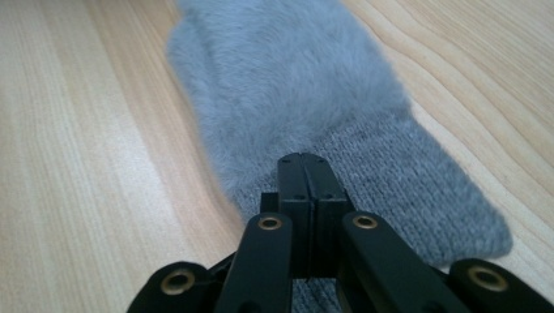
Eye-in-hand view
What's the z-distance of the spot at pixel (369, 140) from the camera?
About 12.5 centimetres.
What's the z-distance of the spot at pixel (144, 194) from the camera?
About 13.5 centimetres.
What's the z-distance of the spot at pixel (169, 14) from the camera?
About 18.3 centimetres.
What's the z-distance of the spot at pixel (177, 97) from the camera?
About 15.6 centimetres.
